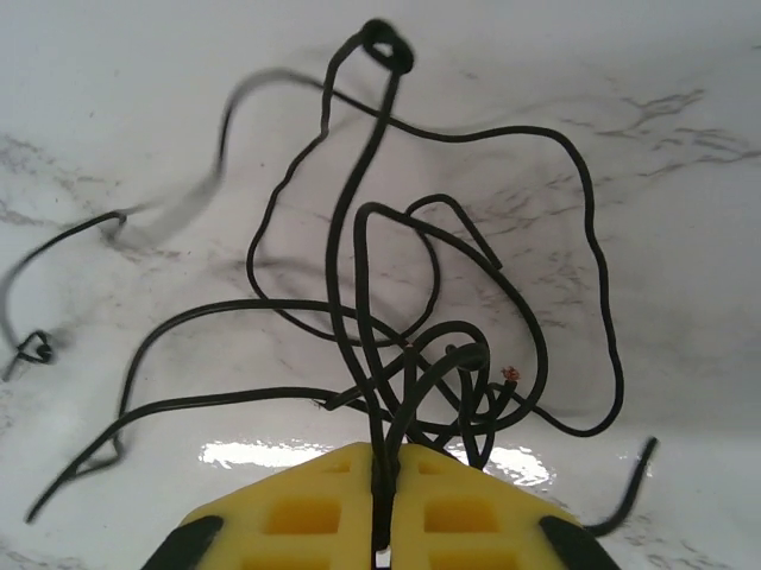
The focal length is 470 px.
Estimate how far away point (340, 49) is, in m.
0.13
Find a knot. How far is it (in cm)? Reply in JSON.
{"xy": [384, 46], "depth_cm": 12.9}
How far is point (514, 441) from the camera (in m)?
0.13
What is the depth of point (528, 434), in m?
0.13
